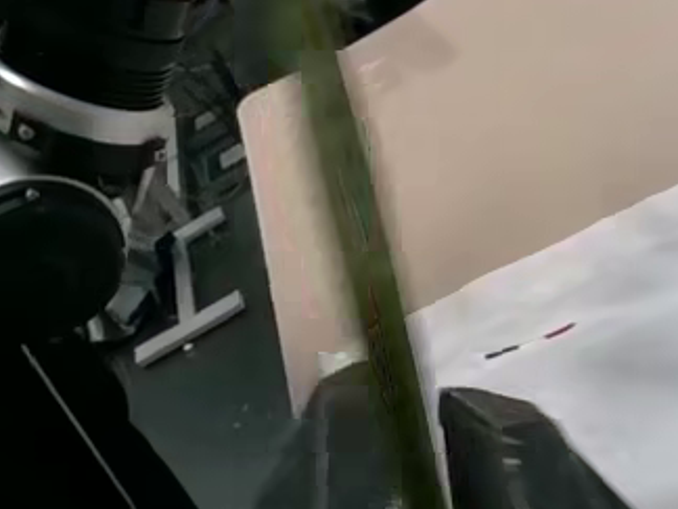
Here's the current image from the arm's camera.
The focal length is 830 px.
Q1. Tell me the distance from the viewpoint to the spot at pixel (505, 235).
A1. 0.372 metres, roughly.

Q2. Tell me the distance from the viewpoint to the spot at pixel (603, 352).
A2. 0.291 metres, roughly.

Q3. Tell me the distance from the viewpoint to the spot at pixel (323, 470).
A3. 0.069 metres, roughly.

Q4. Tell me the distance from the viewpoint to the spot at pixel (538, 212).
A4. 0.373 metres, roughly.

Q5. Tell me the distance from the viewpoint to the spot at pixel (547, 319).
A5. 0.317 metres, roughly.

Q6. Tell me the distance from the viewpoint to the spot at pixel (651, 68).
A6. 0.414 metres, roughly.

